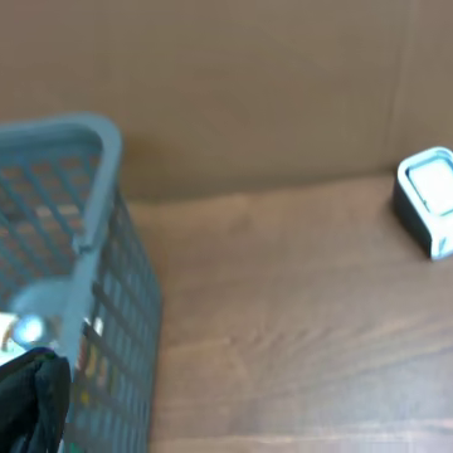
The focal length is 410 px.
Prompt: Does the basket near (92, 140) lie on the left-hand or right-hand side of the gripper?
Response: My answer: left.

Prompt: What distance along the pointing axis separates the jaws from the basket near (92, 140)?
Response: 13.0 in ahead.

